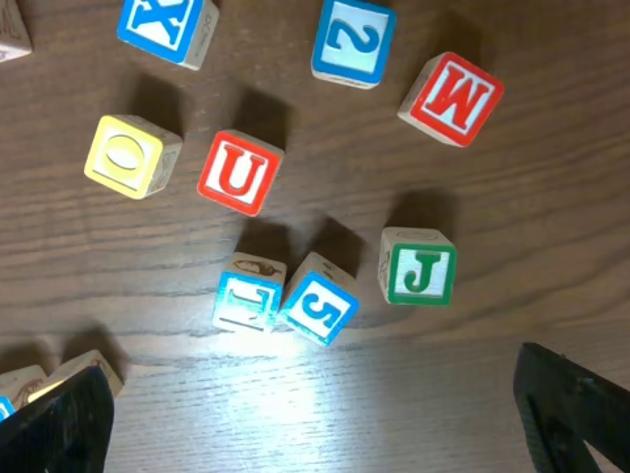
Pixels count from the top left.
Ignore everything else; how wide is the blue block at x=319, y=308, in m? 0.030 m.
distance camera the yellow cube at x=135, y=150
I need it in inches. 7.4 in.
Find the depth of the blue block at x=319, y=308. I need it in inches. 8.1 in.
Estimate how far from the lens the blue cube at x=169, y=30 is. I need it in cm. 17.5 cm.
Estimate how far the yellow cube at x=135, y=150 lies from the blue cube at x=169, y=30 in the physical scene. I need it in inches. 2.1 in.
